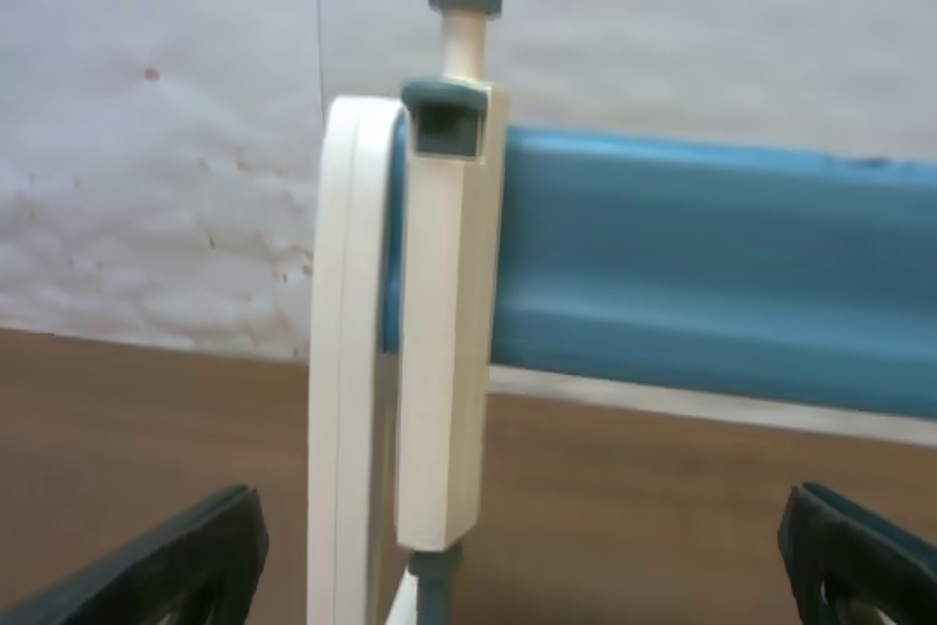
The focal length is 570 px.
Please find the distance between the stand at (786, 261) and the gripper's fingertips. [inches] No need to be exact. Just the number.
4
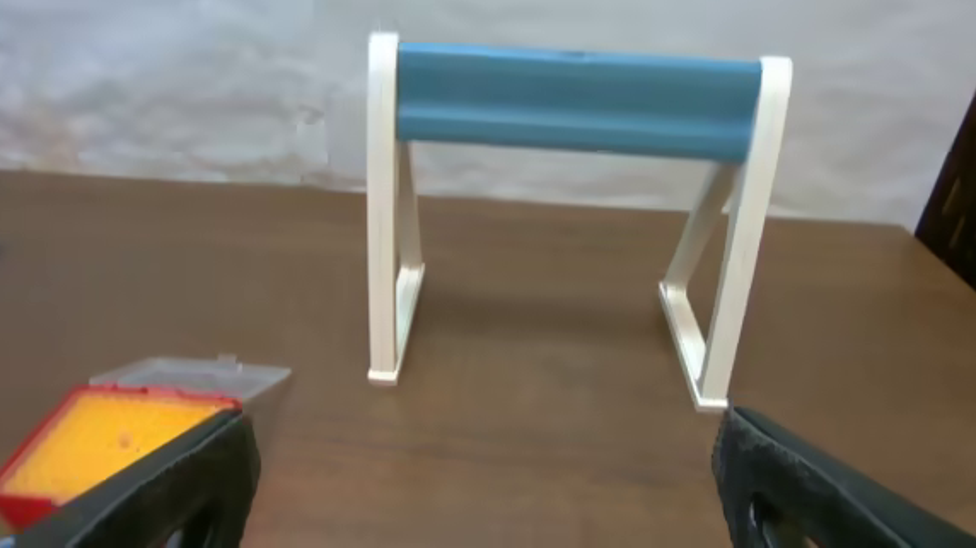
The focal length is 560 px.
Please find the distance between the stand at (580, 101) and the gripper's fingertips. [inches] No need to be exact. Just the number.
14
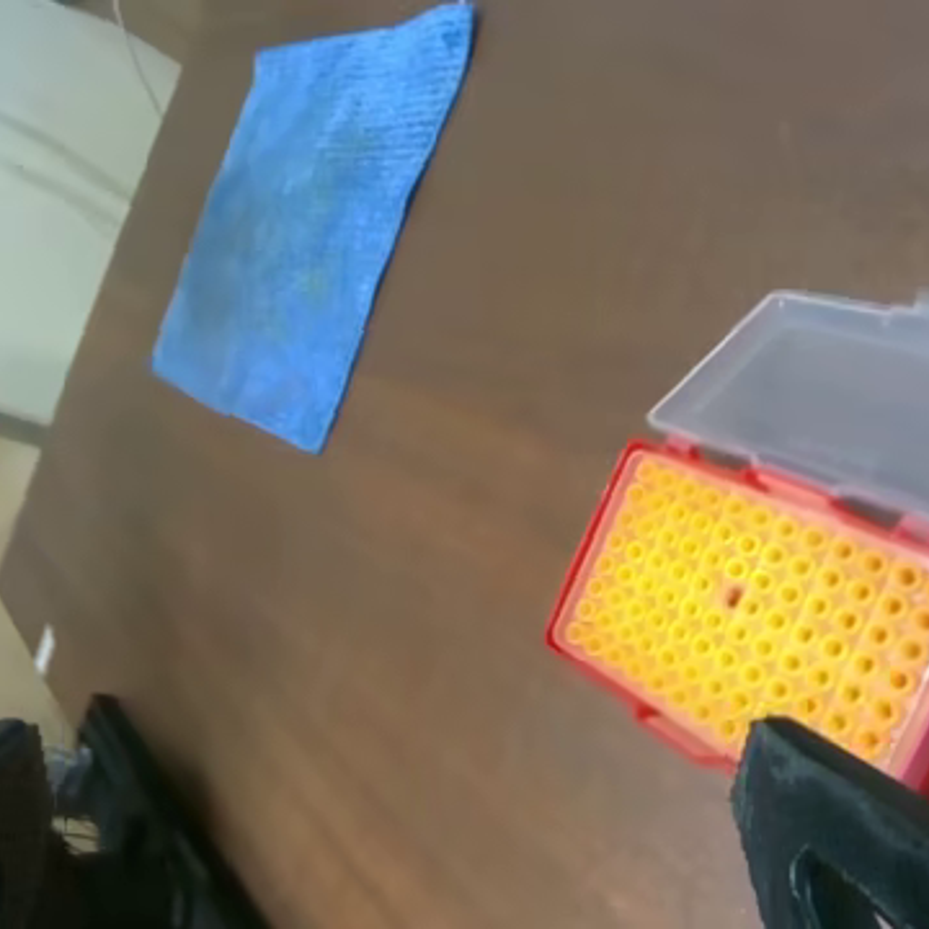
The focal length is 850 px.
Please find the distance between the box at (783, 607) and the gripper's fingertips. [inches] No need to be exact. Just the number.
8
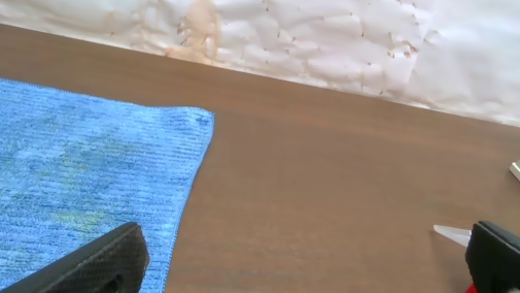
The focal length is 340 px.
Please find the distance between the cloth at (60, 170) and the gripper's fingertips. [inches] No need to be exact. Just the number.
12
